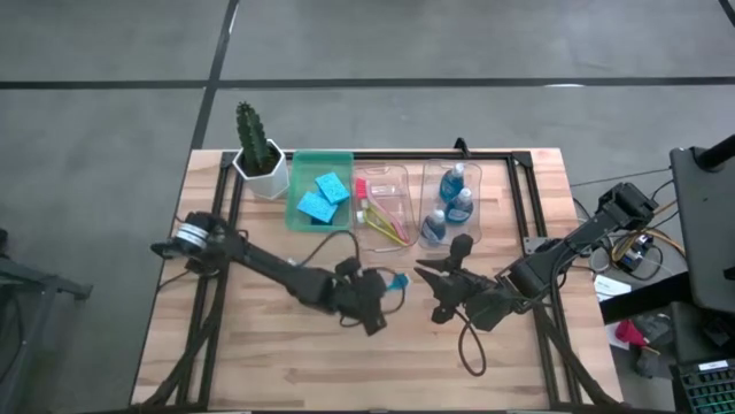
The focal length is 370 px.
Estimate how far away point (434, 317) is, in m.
0.75
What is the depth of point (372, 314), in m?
0.75
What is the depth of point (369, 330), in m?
0.83
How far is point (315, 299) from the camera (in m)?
0.72
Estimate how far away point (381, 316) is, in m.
0.83
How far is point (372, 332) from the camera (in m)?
0.83
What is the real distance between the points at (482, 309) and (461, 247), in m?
0.13
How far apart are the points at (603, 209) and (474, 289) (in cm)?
26.8
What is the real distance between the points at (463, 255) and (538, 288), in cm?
14.3
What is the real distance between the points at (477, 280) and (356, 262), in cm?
29.8
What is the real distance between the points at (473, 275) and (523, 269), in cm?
9.9
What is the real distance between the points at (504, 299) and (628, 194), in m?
0.32
